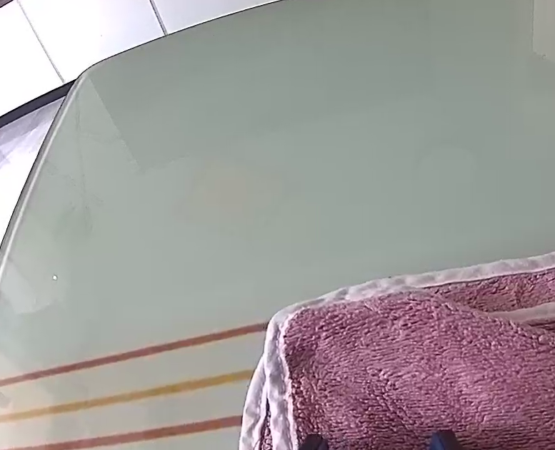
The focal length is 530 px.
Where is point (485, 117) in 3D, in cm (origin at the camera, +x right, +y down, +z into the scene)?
(10.6, -6.0, 26.4)

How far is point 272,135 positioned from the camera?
302 mm

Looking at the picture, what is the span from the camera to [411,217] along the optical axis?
0.230 m

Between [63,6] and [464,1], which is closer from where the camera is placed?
[464,1]

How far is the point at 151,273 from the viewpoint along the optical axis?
0.256 metres

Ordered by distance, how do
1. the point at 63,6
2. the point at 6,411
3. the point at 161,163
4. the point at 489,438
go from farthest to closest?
1. the point at 63,6
2. the point at 161,163
3. the point at 6,411
4. the point at 489,438

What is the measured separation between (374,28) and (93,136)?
211 millimetres

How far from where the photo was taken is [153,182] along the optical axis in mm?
307

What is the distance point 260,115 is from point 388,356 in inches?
7.80

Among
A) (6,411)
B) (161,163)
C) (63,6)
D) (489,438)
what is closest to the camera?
(489,438)

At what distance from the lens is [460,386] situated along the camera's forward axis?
14.5 centimetres

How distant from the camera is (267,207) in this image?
0.262m

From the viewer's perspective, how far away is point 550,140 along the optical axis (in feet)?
0.787

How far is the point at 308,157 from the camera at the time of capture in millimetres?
279

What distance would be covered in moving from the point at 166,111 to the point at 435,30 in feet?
0.621

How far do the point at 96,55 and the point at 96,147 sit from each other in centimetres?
139.7

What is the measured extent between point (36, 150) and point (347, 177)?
1.545 m

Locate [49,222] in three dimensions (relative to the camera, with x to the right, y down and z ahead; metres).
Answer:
(-0.145, -0.006, 0.318)

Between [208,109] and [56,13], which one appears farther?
[56,13]

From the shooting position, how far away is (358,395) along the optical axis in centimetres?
15.6

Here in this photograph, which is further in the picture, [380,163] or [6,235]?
[6,235]

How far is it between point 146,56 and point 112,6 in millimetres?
1213

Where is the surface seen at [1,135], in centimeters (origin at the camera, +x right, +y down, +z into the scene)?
(-101.3, -36.2, 175.4)
